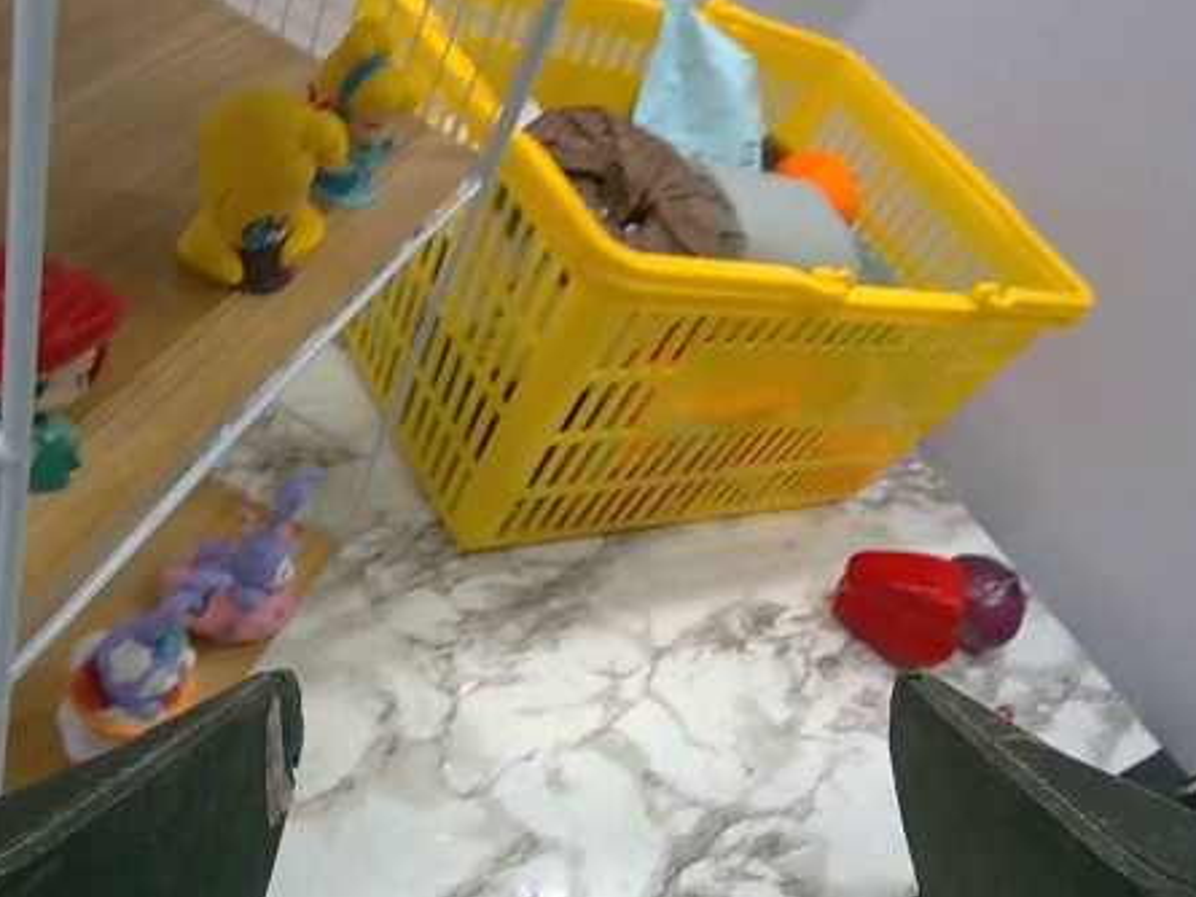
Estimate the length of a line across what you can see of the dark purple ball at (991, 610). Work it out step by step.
Actual size ≈ 6.9 cm
Opposite edges: (987, 557), (995, 648)
Apparent size = √((995 − 987)² + (648 − 557)²) = 91 px
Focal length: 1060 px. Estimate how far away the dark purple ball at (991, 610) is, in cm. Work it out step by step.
Distance from the camera = focal length × actual size ÷ apparent size = 1060 × 6.9 ÷ 91 = 80.4 cm
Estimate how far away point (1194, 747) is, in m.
0.873
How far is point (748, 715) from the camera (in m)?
0.655
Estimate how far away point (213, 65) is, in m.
0.374
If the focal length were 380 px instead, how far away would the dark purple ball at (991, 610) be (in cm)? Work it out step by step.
Distance from the camera = focal length × actual size ÷ apparent size = 380 × 6.9 ÷ 91 = 28.8 cm
